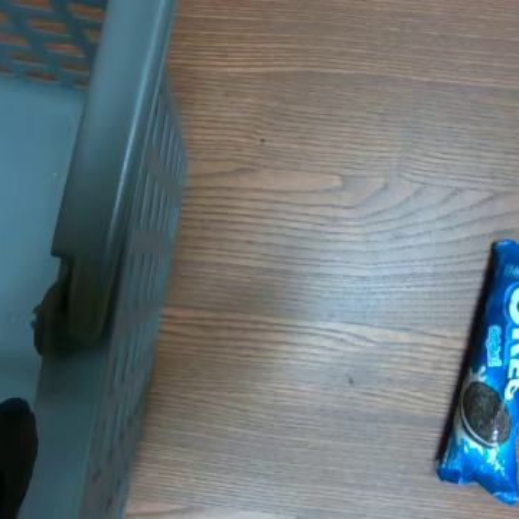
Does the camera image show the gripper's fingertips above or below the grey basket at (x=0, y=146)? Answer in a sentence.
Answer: In the camera image, the gripper's fingertips are below the grey basket at (x=0, y=146).
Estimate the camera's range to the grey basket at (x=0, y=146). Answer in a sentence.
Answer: From where the picture was taken, the grey basket is about 15.0 inches away.
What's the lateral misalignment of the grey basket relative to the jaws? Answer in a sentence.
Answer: Taken left-right from the claw, the grey basket is located 8.9 inches to the left.
